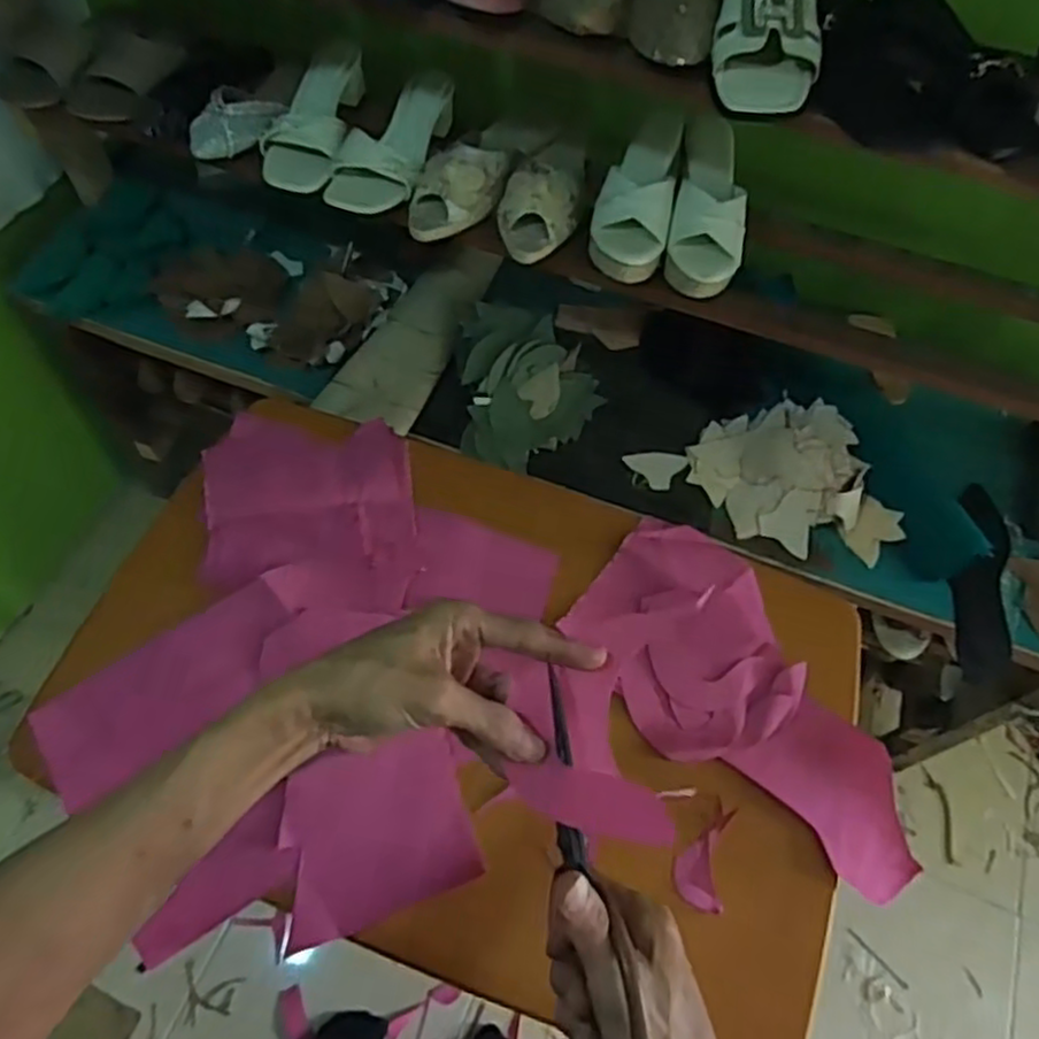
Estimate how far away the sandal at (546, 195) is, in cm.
92.7
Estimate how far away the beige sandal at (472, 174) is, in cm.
93.5
